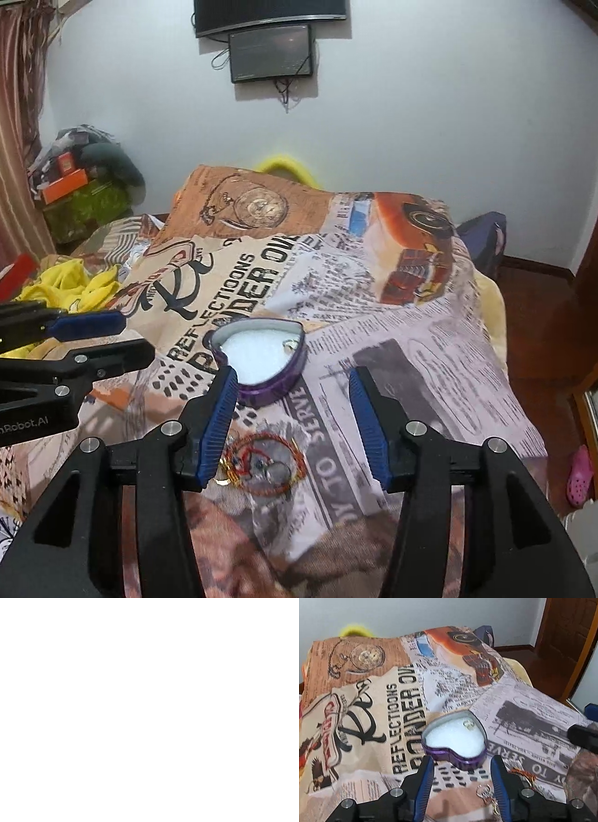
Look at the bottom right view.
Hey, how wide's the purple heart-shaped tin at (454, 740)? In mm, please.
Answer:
roughly 100 mm
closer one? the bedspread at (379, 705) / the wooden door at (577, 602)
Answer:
the bedspread
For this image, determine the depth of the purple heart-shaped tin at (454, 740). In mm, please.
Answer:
roughly 259 mm
